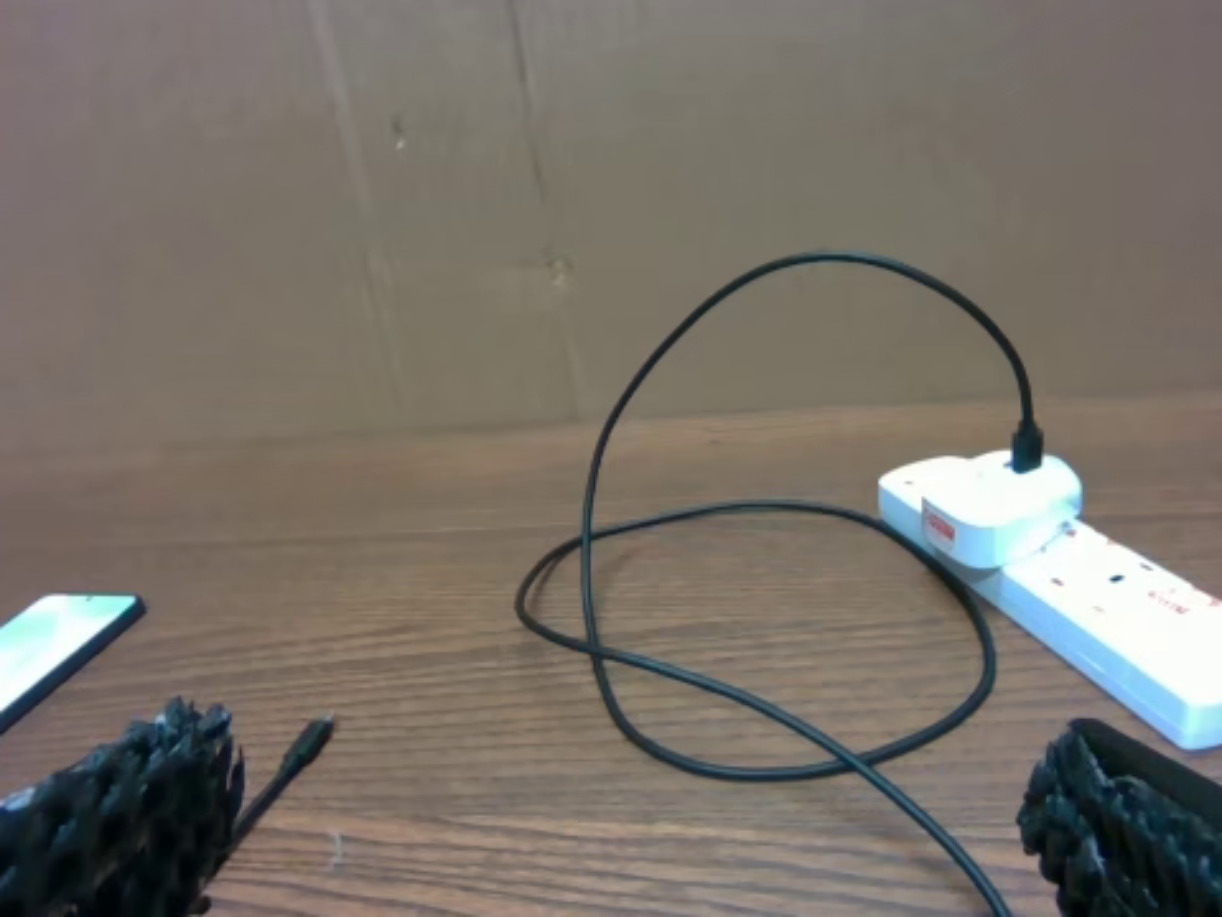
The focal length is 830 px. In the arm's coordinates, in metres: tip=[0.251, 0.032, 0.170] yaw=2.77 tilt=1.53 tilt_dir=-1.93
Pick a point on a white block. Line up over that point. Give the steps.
White block: pixel (981, 503)
Where the gripper would land: below the picture
Offset right in the picture ≈ 0.133 m
Offset up in the picture ≈ 0.261 m
Picture right, in the arm's axes = (cos(yaw), sin(yaw)) = (cos(2.77), sin(2.77)) = (-0.932, 0.363)
Picture up, in the arm's axes = (-sin(yaw), cos(yaw)) = (-0.363, -0.932)
Move = offset right × picture right + offset up × picture up = 0.133 × (-0.932, 0.363) + 0.261 × (-0.363, -0.932) = (-0.219, -0.195) m
New position = tip + move = (0.251, 0.032) + (-0.219, -0.195) = (0.032, -0.163) m
Distance to move = √((-0.219)² + (-0.195)²) = 0.293 m
Lined up before moving (within 0.02 m)? 0.293 ≥ 0.02, so no
